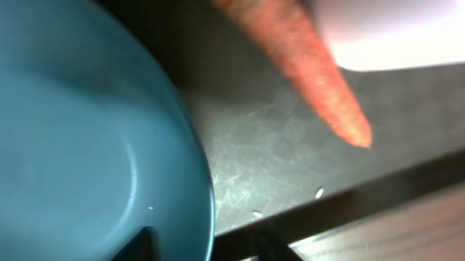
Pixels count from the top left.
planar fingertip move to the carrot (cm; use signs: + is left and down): [-2.4, -7.1]
